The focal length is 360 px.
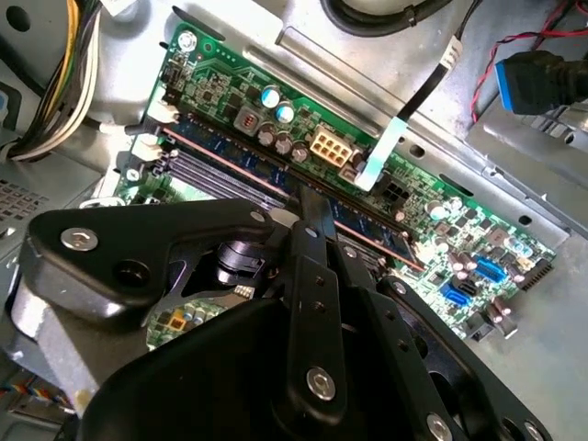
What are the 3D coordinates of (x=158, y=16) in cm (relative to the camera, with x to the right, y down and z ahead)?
(-6.1, -9.2, 16.3)

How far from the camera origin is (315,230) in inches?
5.06

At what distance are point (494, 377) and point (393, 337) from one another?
3.3cm

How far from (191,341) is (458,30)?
162mm

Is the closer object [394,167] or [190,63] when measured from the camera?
[190,63]

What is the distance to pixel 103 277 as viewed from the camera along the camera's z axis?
0.210ft

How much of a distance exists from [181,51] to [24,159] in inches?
3.59

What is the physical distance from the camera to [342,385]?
64 mm

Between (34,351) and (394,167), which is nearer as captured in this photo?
(34,351)

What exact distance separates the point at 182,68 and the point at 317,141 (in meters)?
0.070

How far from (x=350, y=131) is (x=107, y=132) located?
120mm

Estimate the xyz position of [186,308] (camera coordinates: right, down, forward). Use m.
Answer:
(-0.068, 0.057, 0.233)

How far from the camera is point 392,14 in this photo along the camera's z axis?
16.3 centimetres

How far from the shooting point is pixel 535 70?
13.3 cm

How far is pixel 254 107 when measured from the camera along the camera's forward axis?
0.171 m

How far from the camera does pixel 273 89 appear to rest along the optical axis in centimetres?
16.2

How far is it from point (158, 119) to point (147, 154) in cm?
1.9

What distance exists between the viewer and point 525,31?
0.544 feet

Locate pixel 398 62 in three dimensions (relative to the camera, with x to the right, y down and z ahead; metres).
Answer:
(0.052, -0.078, 0.178)

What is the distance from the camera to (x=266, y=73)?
16.7 centimetres

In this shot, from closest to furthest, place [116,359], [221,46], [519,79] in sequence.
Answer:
[116,359]
[519,79]
[221,46]

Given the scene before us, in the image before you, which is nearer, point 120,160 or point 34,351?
point 34,351

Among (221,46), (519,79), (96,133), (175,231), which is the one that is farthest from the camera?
(96,133)
